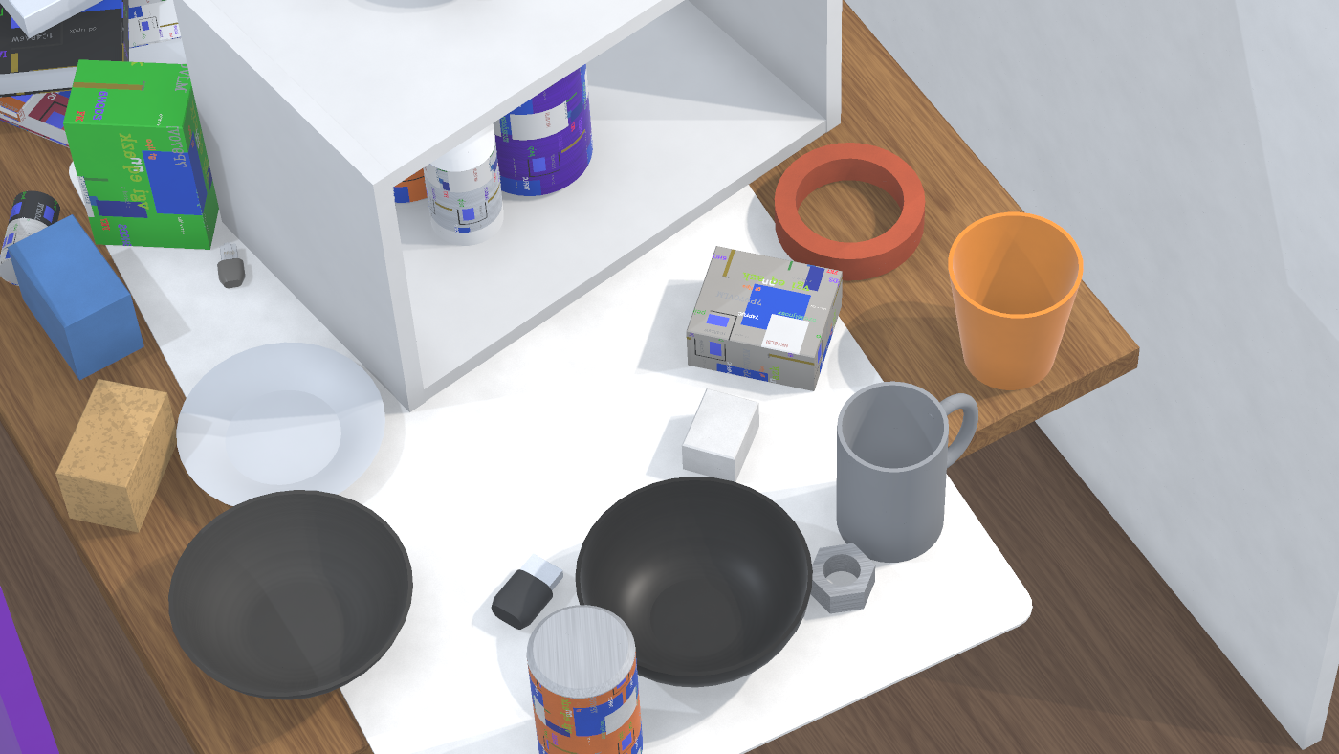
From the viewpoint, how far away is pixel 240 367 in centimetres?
235.1

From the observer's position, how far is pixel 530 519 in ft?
7.50

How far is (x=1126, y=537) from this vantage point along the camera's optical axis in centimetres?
315.8

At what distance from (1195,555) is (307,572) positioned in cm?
105.0

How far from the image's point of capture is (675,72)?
98.32 inches

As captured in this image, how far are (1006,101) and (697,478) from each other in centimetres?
84.4

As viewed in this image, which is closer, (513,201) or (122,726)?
(513,201)

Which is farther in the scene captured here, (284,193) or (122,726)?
(122,726)

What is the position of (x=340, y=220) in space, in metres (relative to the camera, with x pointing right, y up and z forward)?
(-0.213, 0.102, 2.234)

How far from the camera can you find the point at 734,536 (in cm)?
224.9

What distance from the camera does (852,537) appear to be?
225.2 cm

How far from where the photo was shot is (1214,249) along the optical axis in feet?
8.98

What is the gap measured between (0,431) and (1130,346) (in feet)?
4.34

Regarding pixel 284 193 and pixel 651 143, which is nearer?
pixel 284 193

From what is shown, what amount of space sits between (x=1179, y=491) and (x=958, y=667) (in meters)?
0.26

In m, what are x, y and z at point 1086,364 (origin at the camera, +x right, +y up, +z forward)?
(0.285, 0.009, 2.350)

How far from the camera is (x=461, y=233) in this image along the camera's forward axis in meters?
2.40

